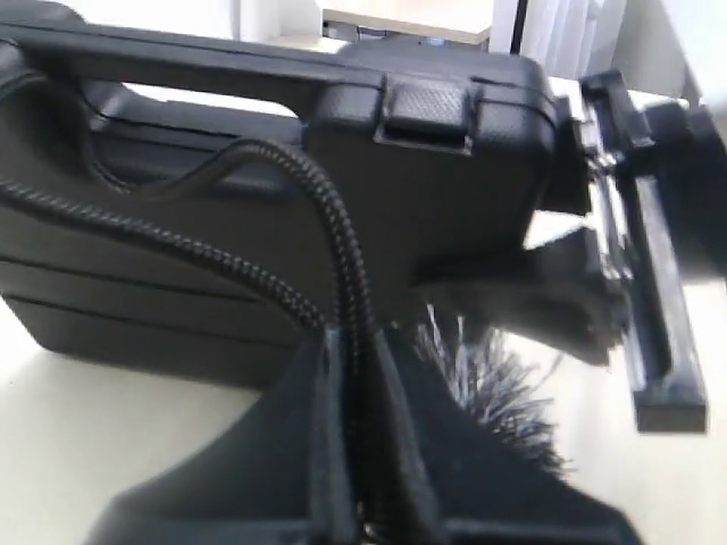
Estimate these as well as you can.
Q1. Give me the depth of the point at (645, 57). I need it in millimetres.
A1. 2043 millimetres

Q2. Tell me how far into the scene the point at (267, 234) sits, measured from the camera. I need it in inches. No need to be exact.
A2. 9 inches

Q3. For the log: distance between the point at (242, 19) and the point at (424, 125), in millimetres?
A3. 833 millimetres

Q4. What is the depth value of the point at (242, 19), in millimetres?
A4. 905 millimetres

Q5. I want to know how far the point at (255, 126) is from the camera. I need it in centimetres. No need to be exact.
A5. 22 centimetres

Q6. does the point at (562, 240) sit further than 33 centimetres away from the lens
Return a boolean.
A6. false

